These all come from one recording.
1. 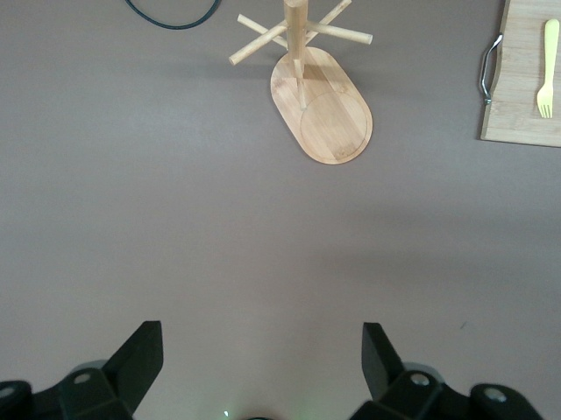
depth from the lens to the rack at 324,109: Looks like 23.8 inches.
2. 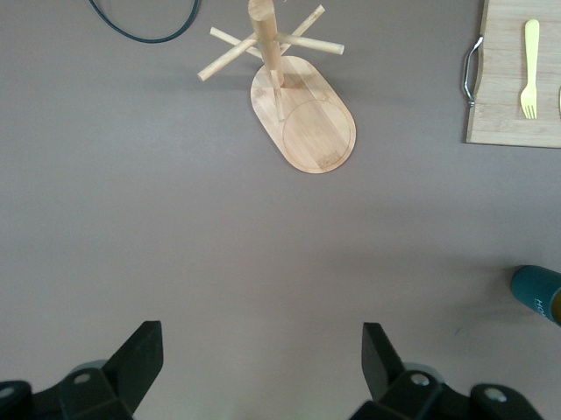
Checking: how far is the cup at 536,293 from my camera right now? It's 22.5 inches away.
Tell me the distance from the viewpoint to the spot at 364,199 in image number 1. About 25.0 inches.
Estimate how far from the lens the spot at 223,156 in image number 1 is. 24.9 inches or so.
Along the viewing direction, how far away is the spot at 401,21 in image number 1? The camera is 23.1 inches from the spot at 401,21 in image number 1.
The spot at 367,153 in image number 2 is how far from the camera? Close to 24.0 inches.
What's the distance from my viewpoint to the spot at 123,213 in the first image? 25.8 inches or so.
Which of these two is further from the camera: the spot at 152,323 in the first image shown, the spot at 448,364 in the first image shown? That would be the spot at 448,364 in the first image shown.
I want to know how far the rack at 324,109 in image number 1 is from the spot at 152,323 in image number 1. My estimate is 20.9 inches.
